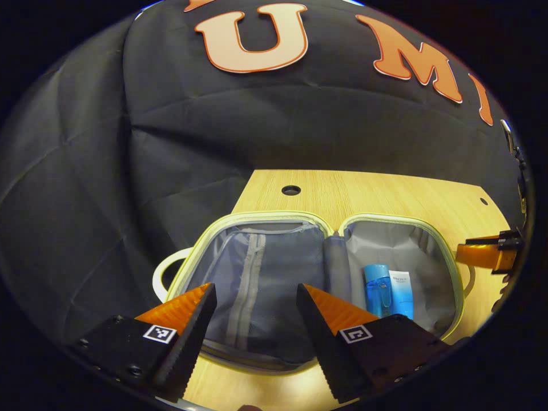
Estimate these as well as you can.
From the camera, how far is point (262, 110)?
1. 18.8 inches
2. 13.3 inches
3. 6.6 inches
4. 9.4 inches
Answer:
1
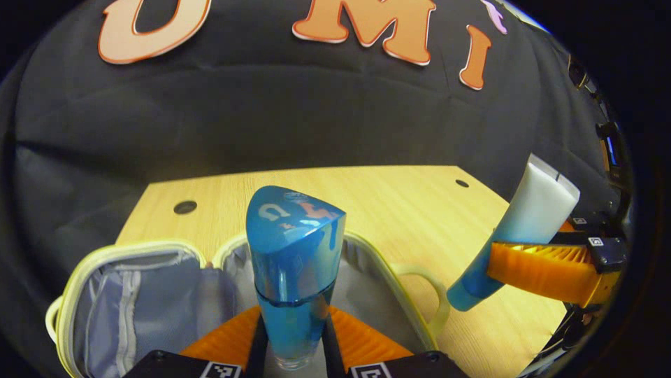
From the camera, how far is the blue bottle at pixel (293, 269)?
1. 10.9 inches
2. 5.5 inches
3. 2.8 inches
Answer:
3
